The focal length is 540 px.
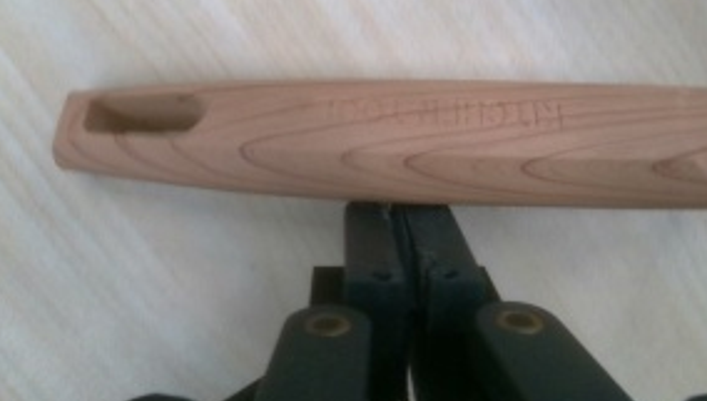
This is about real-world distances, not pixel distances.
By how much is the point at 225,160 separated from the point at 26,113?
0.162 feet

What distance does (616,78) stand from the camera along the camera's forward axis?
111mm

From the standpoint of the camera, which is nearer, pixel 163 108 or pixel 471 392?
pixel 471 392

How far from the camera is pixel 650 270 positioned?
120mm

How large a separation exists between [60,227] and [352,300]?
74 millimetres

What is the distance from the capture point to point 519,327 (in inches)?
2.72

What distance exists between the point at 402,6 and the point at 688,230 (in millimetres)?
78

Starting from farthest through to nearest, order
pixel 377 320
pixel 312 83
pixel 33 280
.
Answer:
pixel 33 280 > pixel 312 83 > pixel 377 320

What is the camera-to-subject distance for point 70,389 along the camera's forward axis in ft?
0.398

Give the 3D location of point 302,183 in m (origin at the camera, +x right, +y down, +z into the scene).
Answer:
(-0.009, -0.003, 0.093)

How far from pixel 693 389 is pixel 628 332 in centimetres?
2.2

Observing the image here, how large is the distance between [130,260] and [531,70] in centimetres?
9.3

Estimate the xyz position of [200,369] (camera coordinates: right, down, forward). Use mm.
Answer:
(-35, 38, 121)

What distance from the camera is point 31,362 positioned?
119mm

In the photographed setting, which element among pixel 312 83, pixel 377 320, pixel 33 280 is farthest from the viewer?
pixel 33 280

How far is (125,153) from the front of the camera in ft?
0.303

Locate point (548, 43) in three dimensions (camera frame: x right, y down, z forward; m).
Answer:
(0.039, -0.032, 0.109)

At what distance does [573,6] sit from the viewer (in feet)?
0.354

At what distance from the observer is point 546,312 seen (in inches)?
2.84

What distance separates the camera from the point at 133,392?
122mm

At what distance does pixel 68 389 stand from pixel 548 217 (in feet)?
0.373

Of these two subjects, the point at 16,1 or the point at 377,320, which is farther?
the point at 16,1

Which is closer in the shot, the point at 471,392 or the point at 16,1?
the point at 471,392
